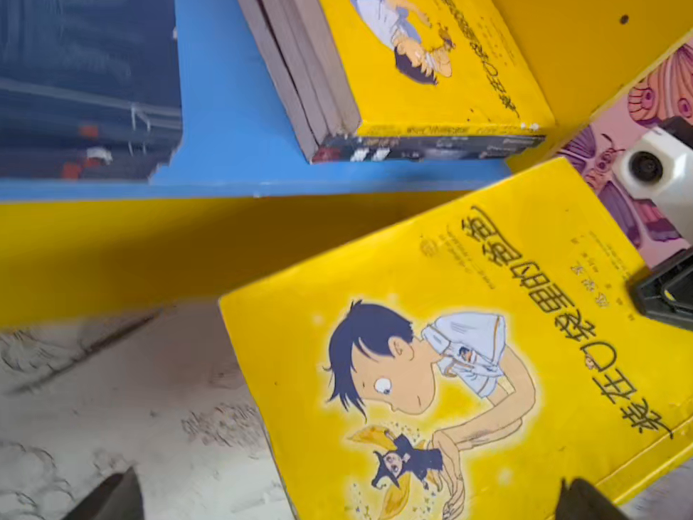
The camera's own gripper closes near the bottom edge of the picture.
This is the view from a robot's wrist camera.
How much farther forward along the gripper's axis is the cover at (432, 59) than the fingertips?
10.7 in
quick one: wrist camera frame, up or down for the fingers to point at the cover at (432, 59)
up
The cover at (432, 59) on the left side of the tool?
nope
How far should I advance the hand so its fingertips are level with the book at (455, 368)?
4.3 in
Estimate the left/right move needed to align the gripper with the book at (455, 368).
2.1 in to the right
